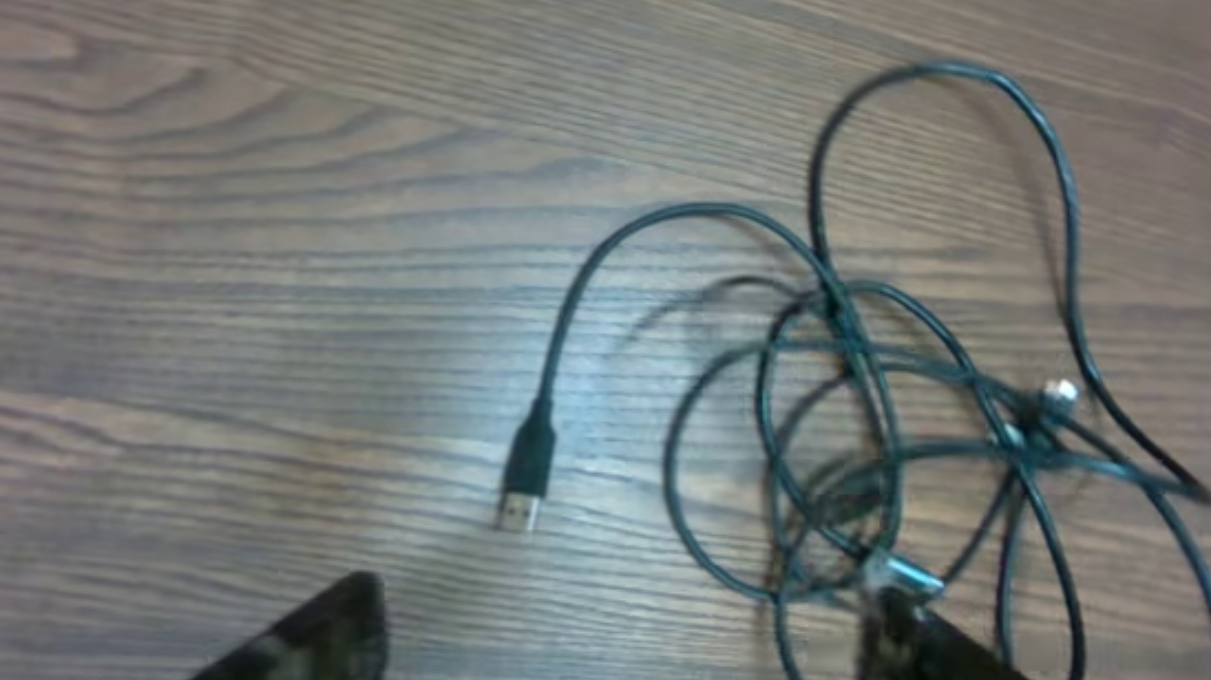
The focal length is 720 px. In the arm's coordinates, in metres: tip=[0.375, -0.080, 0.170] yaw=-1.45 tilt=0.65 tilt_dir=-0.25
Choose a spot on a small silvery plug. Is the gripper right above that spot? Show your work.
Small silvery plug: at (520, 500)
Where the gripper would land: (501, 521)
Gap right in the picture ≈ 0.007 m
Gap up in the picture ≈ 0.008 m
Picture right, in the arm's axes = (cos(yaw), sin(yaw)) = (cos(-1.45), sin(-1.45)) = (0.121, -0.993)
Picture up, in the arm's axes = (-sin(yaw), cos(yaw)) = (0.993, 0.121)
Move = gap right * picture right + gap up * picture up = 0.007 * (0.121, -0.993) + 0.008 * (0.993, 0.121) = (0.009, -0.006) m
New position = tip + move = (0.375, -0.080) + (0.009, -0.006) = (0.384, -0.086) m
Distance to move = sqrt(0.009^2 + (-0.006)^2) = 0.011 m
Lined up (within 0.02 m)? 0.011 < 0.02, so yes
